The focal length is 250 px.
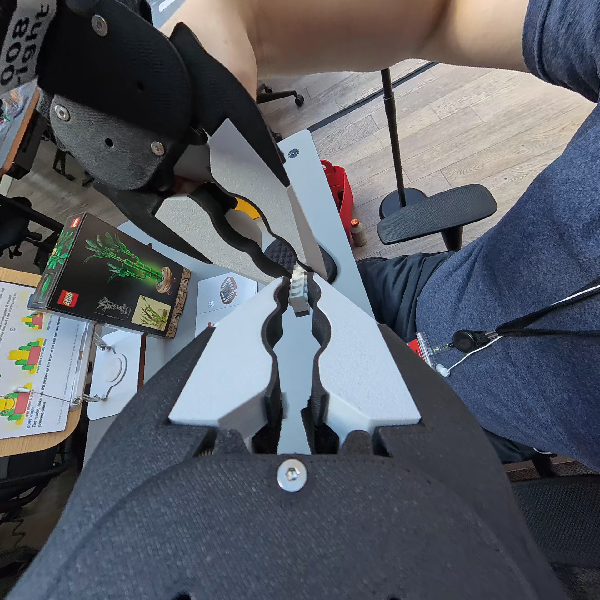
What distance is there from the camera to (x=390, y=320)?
543 millimetres

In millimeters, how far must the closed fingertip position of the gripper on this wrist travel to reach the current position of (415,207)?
550

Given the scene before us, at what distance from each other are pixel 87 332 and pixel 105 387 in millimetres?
197

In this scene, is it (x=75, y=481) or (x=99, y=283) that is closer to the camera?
(x=99, y=283)

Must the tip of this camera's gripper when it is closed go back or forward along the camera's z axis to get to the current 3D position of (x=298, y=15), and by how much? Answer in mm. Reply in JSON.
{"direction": "forward", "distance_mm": 22}

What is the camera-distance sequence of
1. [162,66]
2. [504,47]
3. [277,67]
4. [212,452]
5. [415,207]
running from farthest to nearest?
[415,207]
[504,47]
[277,67]
[162,66]
[212,452]

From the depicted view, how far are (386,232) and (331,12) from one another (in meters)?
0.46

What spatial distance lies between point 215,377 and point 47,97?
151 millimetres

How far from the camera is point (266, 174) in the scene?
5.07 inches

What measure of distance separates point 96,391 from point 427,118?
201.6cm

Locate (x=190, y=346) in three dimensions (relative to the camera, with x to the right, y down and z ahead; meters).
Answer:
(-0.038, 0.016, 0.086)

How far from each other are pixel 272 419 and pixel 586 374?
31.8 cm

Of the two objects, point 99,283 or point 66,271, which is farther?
point 99,283

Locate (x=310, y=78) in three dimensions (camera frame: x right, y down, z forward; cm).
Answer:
(8.7, -178.2, 202.3)

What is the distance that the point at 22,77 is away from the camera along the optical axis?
0.10 meters

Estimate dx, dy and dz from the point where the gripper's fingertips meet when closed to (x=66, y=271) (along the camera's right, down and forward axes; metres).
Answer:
(-0.407, -0.035, 0.285)

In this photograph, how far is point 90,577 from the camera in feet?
0.13

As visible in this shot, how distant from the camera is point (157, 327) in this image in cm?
59.8

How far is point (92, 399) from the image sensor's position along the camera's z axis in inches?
23.93

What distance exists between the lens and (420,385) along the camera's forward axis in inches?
2.85

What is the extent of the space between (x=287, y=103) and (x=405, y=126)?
1040 millimetres

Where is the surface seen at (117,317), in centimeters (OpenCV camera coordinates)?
(-37.3, 3.5, 51.6)

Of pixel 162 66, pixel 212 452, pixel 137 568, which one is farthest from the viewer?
pixel 162 66

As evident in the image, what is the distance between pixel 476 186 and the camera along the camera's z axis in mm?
562

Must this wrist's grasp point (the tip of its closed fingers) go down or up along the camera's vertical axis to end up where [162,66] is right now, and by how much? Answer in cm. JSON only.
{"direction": "up", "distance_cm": 8.2}

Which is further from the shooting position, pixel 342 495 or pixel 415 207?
pixel 415 207

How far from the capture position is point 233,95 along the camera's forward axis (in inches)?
4.41
